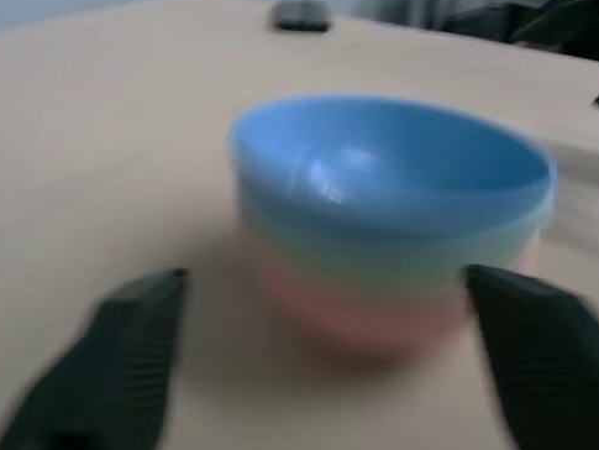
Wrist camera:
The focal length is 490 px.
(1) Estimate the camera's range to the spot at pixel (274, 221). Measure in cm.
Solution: 17.9
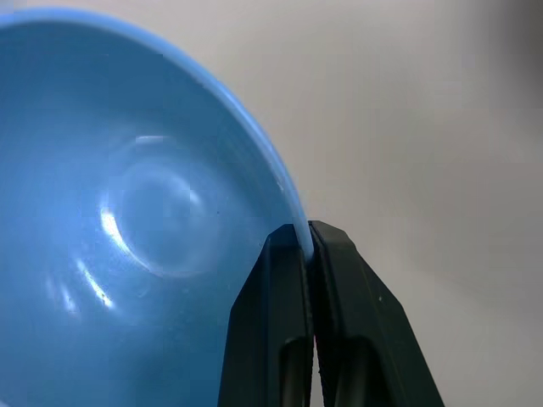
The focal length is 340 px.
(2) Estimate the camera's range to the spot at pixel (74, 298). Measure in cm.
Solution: 14.3
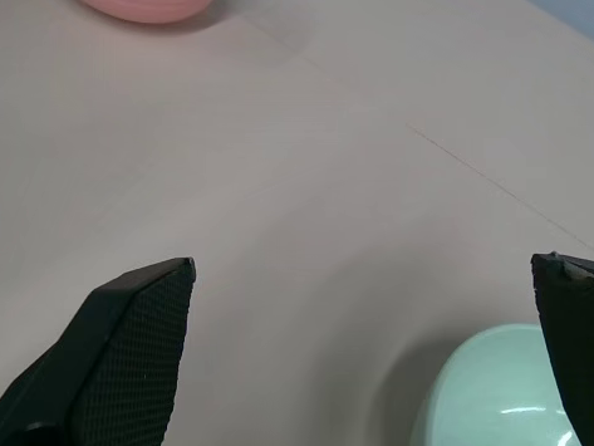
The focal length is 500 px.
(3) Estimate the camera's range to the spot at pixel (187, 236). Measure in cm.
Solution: 25.4
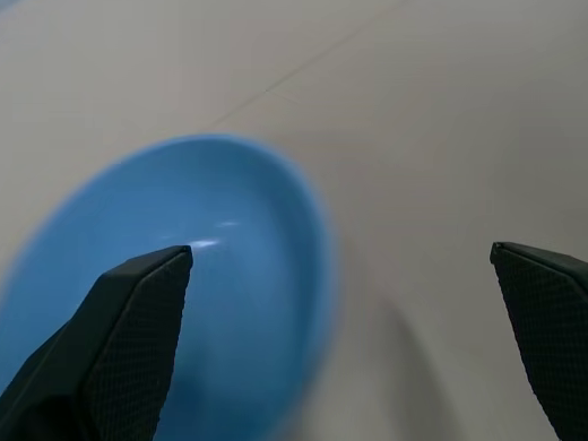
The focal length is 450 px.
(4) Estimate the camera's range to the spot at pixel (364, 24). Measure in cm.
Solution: 28.9
